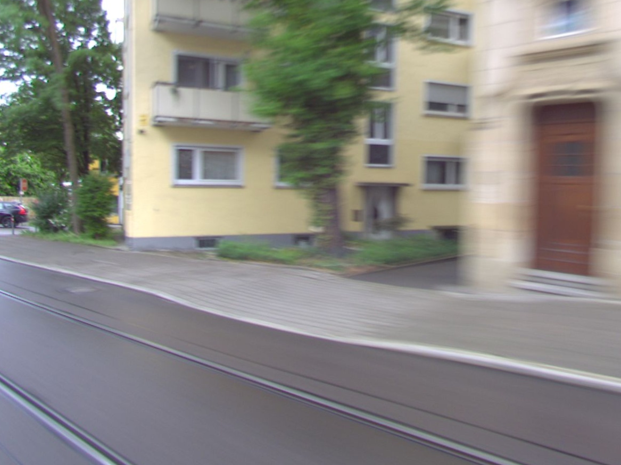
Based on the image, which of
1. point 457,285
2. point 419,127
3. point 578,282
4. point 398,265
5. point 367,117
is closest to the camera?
point 578,282

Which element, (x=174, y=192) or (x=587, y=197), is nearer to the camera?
(x=587, y=197)

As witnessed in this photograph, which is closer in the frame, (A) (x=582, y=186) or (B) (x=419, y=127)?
(A) (x=582, y=186)

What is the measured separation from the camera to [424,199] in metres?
21.0

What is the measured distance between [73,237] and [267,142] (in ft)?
33.8

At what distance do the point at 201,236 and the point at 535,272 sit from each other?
12.3 metres

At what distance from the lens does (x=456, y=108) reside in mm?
22799

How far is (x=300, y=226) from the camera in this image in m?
19.3

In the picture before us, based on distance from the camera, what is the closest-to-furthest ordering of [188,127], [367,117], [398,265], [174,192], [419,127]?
[367,117] < [398,265] < [188,127] < [174,192] < [419,127]

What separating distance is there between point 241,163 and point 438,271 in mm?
8795

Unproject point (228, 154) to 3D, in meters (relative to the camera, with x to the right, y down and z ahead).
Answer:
(-2.75, -2.59, 18.31)

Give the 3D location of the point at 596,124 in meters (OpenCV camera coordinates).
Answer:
(4.22, -1.54, 7.36)

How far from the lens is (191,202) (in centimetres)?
1796

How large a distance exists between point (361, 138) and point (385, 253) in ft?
9.00

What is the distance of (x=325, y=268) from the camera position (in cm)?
1185

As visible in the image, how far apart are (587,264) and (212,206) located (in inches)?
509

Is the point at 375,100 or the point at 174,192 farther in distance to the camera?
the point at 174,192

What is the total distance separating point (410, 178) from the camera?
2062cm

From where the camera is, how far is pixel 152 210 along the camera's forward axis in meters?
17.6

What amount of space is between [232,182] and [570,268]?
42.6 ft

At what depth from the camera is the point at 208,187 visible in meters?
18.2

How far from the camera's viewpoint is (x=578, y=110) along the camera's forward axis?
754cm

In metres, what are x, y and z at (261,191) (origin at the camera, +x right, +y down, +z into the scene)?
(-1.69, -1.40, 18.68)
